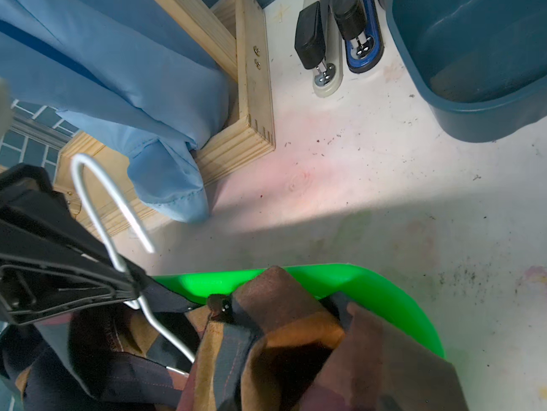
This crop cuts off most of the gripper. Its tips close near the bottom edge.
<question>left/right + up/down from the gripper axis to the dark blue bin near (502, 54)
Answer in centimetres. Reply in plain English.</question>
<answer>It's 17.6 cm to the right and 11.7 cm up in the gripper's frame.</answer>
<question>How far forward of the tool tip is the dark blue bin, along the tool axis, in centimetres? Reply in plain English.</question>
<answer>Roughly 23.3 cm ahead of the tips.</answer>
